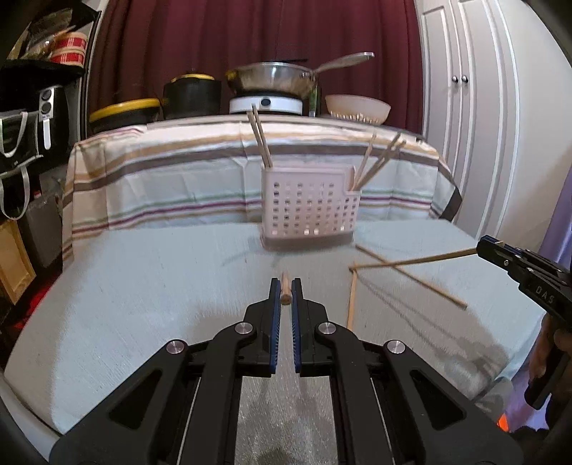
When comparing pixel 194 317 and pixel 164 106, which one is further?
pixel 164 106

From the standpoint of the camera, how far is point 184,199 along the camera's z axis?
0.548 meters

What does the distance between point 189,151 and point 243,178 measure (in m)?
0.163

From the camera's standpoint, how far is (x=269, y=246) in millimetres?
405

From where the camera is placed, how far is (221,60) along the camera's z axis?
800 millimetres

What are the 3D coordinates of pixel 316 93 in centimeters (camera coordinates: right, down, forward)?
(13.3, -61.4, 83.7)

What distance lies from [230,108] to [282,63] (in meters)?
0.236

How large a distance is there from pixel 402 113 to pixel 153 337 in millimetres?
1238

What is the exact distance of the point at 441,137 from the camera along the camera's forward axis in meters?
0.887

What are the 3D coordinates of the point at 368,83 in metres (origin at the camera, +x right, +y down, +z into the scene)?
(0.443, -0.799, 0.937)

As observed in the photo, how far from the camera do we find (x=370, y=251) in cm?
40.0

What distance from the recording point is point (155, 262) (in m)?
0.340

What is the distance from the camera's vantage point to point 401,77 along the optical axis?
2.609 ft

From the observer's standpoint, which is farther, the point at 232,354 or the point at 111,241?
the point at 111,241

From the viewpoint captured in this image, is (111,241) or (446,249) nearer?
(111,241)

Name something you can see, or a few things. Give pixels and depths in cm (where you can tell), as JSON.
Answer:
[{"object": "chopstick", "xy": [285, 293]}, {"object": "white perforated utensil basket", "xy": [309, 207], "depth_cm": 38.2}, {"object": "grey-covered table", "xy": [161, 286], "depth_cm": 28.6}, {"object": "bowl", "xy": [358, 106], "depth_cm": 58.6}, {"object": "striped cloth", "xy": [179, 179], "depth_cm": 52.2}, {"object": "pan", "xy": [272, 77], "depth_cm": 54.2}]

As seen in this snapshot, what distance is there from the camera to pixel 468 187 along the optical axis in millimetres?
763

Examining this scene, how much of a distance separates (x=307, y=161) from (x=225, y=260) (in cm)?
34.0
